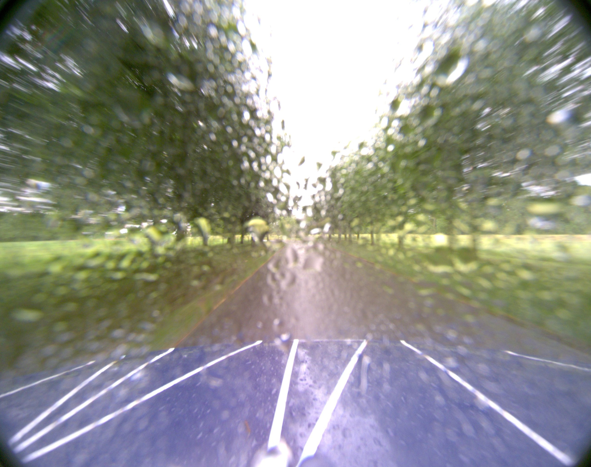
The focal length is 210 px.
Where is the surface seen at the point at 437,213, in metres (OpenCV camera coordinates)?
(14.93, -2.35, 22.01)

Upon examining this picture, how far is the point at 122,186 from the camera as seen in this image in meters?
14.4

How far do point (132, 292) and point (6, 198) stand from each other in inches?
344

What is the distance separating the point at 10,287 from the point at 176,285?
601cm

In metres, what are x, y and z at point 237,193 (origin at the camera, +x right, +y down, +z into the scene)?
(-5.14, -3.68, 17.90)

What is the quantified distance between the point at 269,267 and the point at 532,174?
1433 cm

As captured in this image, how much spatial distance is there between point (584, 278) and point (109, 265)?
23.2 m

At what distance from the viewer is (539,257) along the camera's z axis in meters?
15.2

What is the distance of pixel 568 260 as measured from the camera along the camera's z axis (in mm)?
13603

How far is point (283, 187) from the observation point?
795 inches

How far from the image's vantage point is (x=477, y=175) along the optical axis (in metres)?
13.5

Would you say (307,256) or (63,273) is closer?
(63,273)

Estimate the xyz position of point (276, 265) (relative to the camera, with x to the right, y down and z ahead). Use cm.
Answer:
(-106, 159, 1095)

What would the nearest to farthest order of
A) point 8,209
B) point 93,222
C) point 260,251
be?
point 8,209
point 93,222
point 260,251

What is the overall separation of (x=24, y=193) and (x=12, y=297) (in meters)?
4.90

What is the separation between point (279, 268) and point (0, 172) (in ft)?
37.9

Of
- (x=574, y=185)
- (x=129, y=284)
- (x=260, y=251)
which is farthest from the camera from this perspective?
(x=260, y=251)

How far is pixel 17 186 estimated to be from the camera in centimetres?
850

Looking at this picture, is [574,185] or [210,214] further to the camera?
[210,214]

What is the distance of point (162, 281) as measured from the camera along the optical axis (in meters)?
8.41

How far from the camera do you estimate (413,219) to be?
2696cm

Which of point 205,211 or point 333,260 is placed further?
point 205,211

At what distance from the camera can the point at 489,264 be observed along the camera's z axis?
41.3ft
